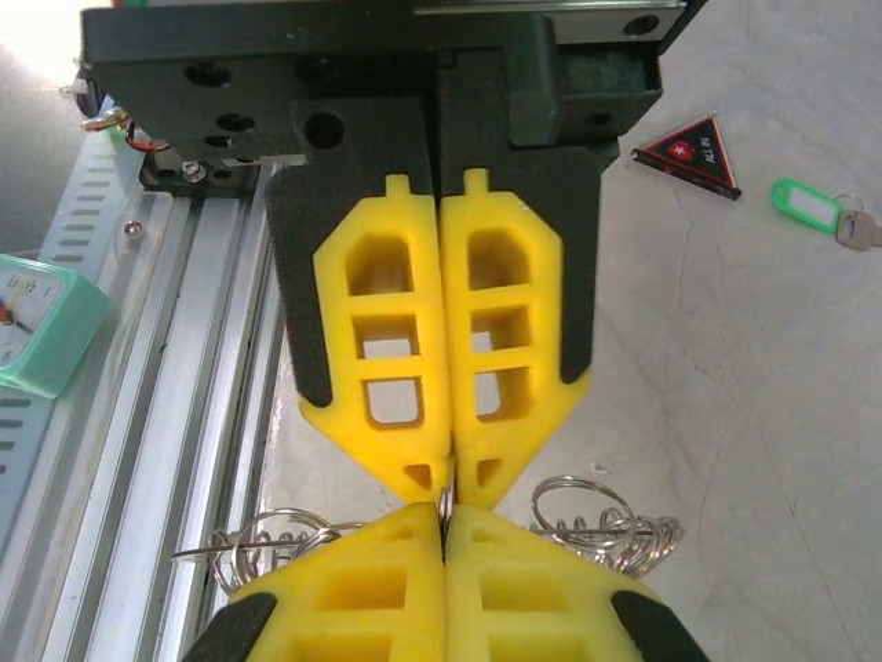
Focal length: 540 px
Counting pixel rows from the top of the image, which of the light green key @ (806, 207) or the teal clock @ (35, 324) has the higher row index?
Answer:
the teal clock
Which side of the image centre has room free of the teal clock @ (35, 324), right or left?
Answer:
right
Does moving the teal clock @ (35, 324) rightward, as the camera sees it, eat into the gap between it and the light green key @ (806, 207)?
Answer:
yes
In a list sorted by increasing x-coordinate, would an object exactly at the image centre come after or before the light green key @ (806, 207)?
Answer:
before
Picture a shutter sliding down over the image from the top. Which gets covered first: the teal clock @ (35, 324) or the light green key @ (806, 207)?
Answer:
the light green key
